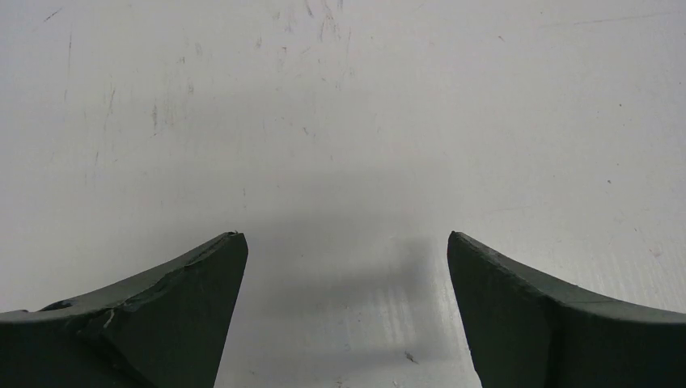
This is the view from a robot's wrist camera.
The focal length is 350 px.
Please report the distance between the lens and the spot at column 370, row 293. (Unit: centimetres) Digits only. 16.7
The spot at column 403, row 61 is how far from the camera in centimetres? Digits only. 19.8
what is distance of the spot at column 529, row 75 to the camera
(Unit: centimetres) Digits only. 20.3
Quick one: depth of the spot at column 503, row 41 in centimetres? Digits only. 20.7
Order the spot at column 648, row 261 and the spot at column 165, row 371 by distance to the camera: which is closest? spot at column 165, row 371
